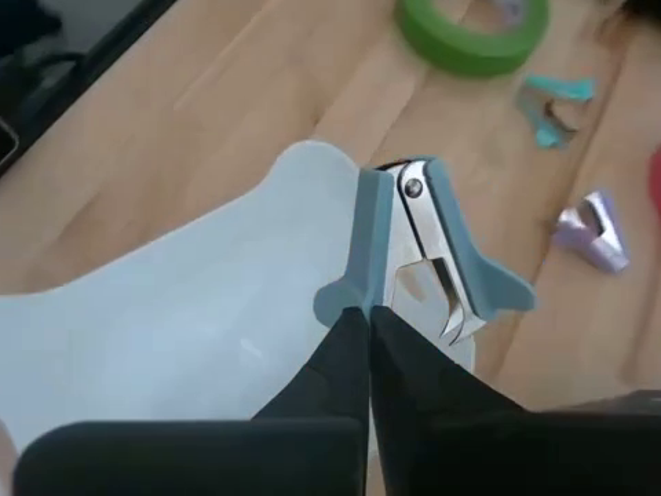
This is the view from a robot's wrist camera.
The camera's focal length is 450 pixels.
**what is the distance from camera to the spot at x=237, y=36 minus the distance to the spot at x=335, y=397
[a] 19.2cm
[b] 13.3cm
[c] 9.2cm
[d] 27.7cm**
d

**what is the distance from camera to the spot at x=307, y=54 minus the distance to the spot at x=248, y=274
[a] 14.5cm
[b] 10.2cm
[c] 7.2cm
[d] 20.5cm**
c

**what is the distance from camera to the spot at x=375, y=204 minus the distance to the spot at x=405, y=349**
3.1cm

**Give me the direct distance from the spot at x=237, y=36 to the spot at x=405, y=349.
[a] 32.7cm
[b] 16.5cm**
a

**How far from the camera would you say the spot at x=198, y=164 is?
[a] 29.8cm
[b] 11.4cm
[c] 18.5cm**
a

